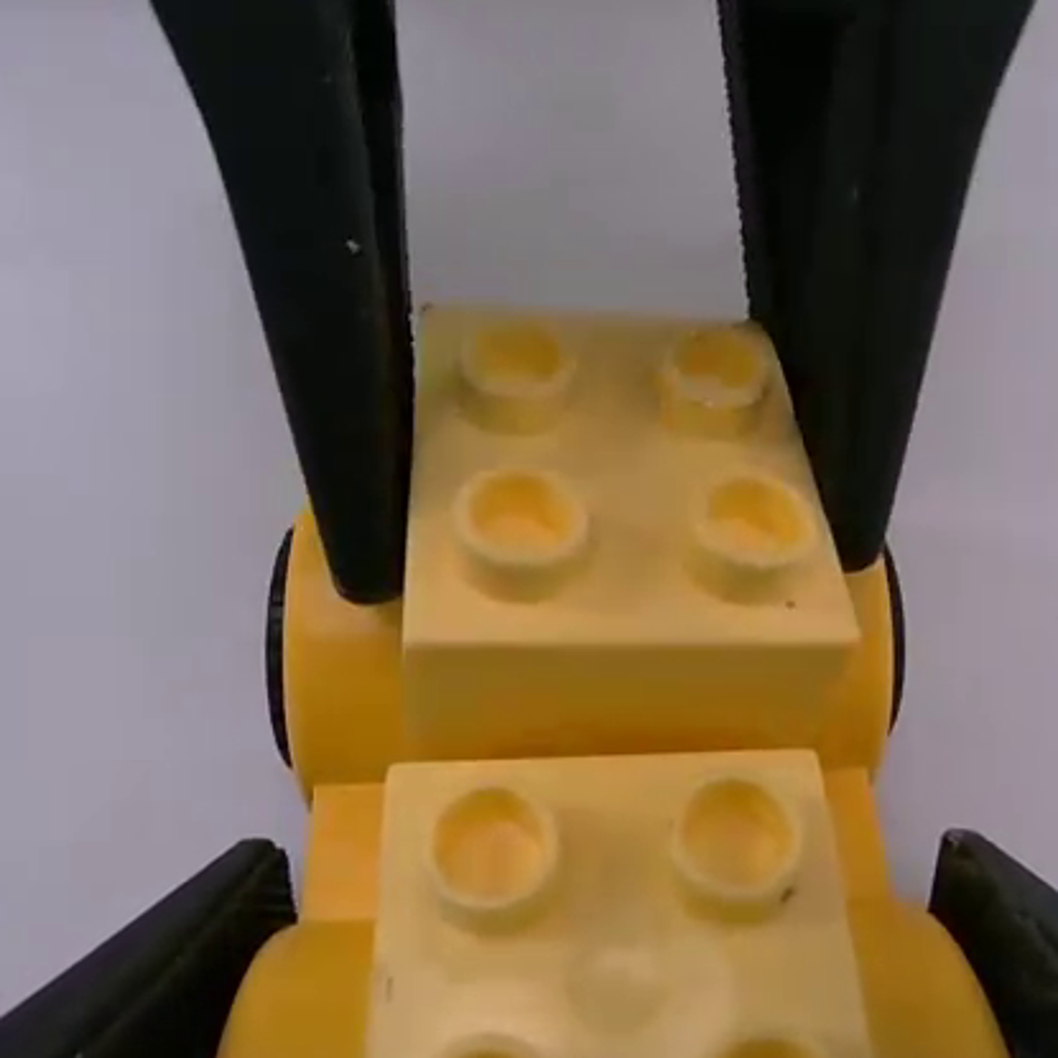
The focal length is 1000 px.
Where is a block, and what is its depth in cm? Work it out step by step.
Pixel: (613, 942)
Opposite edges: (376, 939), (850, 939)
Size in pixels = 850 - 376 = 474 px
Actual size ~ 3.2 cm
Depth = focal length * actual size / size in pixels = 1000 * 3.2 / 474 = 6.8 cm
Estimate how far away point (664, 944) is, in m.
0.067
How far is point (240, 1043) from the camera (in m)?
0.071
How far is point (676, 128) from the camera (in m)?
0.193
